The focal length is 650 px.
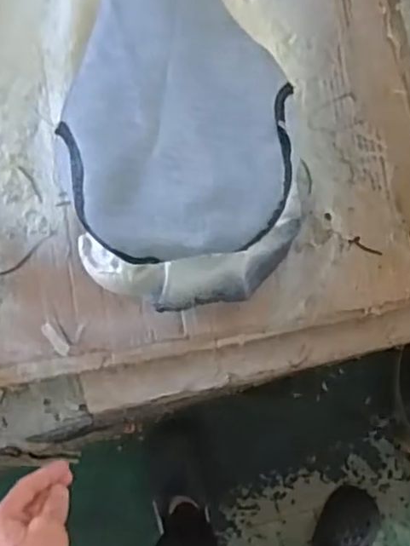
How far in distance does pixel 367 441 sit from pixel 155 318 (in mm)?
853

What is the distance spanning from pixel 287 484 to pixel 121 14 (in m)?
1.033

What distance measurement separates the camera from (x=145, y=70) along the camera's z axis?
587 mm

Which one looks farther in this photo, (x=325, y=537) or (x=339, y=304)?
(x=325, y=537)

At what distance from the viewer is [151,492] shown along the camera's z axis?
4.577 ft

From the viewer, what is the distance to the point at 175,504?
50.85 inches

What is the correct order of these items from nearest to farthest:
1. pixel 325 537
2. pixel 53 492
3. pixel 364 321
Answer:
pixel 53 492 < pixel 364 321 < pixel 325 537

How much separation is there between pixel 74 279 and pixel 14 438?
0.630ft

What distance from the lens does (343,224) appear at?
0.671 metres

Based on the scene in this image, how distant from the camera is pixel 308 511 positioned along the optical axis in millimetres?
1335

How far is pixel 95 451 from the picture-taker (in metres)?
1.416

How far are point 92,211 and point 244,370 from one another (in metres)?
0.251

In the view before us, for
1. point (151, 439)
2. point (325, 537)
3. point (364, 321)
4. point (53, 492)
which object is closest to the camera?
point (53, 492)

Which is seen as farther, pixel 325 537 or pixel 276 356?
pixel 325 537

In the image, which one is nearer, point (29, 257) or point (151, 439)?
point (29, 257)

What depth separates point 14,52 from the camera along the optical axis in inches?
28.83

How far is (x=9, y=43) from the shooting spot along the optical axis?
28.98 inches

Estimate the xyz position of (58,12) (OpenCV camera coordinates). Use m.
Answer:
(-0.148, -0.264, 0.730)

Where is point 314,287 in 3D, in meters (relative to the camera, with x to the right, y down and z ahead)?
(0.114, 0.017, 0.663)

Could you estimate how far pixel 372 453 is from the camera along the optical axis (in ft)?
4.443

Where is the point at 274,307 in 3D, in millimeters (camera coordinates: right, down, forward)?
(73, 38, 668)

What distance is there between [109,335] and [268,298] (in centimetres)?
17.1

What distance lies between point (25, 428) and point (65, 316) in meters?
0.140
